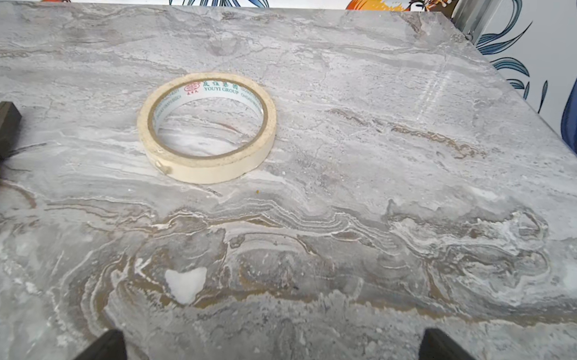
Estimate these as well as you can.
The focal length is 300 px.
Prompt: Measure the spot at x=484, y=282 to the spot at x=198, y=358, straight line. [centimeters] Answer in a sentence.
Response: The distance from the spot at x=484, y=282 to the spot at x=198, y=358 is 15.9 centimeters.

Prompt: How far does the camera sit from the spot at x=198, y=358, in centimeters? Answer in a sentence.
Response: From where the picture was taken, the spot at x=198, y=358 is about 13.8 centimeters away.

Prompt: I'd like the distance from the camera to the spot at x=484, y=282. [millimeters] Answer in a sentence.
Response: The distance between the lens and the spot at x=484, y=282 is 178 millimeters.

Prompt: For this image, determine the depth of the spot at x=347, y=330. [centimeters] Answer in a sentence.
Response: Relative to the camera, the spot at x=347, y=330 sits at a depth of 15.3 centimeters.

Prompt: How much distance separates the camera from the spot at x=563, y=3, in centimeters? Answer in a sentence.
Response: The spot at x=563, y=3 sits 30.8 centimeters from the camera.

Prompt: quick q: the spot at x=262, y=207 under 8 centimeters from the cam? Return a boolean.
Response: False

